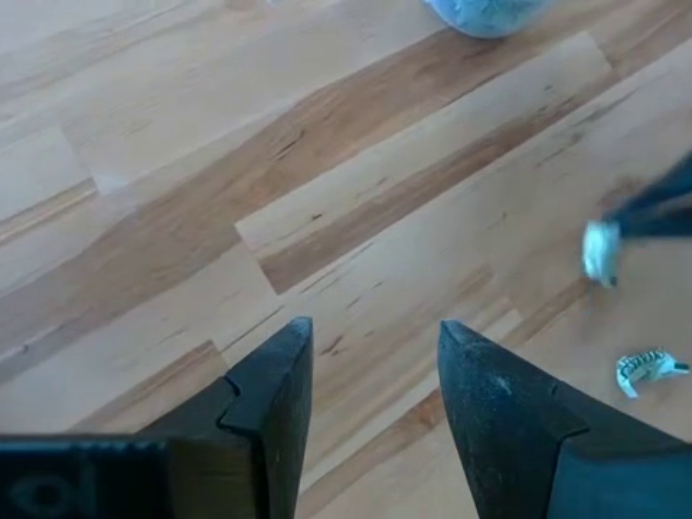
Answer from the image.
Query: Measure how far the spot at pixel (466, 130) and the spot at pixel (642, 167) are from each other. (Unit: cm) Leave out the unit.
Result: 13.0
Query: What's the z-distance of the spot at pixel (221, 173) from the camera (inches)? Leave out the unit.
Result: 9.7
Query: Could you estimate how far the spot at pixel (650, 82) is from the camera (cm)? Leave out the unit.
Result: 33.1
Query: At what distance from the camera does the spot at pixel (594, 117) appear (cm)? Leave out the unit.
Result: 31.3
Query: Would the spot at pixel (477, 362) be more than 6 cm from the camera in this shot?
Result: Yes.
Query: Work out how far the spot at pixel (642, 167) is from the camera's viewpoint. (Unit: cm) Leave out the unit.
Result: 31.5
